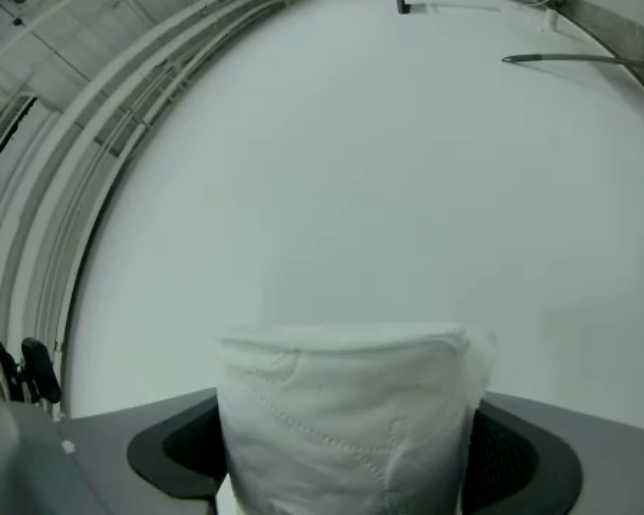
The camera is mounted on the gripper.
What's the 3D distance pixel (x=320, y=177) to pixel (x=375, y=187)? No need to be exact. Don't use digits. Answer: Nine centimetres
closer to camera: pixel (x=445, y=301) or pixel (x=320, y=177)? Answer: Pixel (x=445, y=301)
Which of the two, pixel (x=250, y=172) or pixel (x=375, y=187), is further from the camera? Answer: Pixel (x=250, y=172)
i need the depth for pixel (x=353, y=178)
No need to be exact. Don't use digits. Answer: Thirty-two centimetres
Checking: how far is pixel (x=528, y=168) from my camera right now? No need to be exact. Don't use digits. Answer: Twenty-three centimetres
